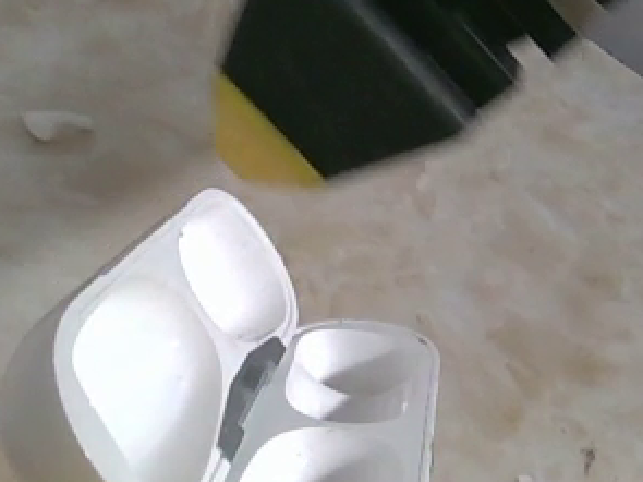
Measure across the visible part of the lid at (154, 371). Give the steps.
Real span ≈ 2.3 cm
Edge pixels: (86, 285), (228, 464)
Span in the image = √((228 − 86)² + (464 − 285)²) = 228 px
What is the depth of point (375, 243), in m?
0.419
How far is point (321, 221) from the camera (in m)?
0.418
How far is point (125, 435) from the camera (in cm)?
7.5
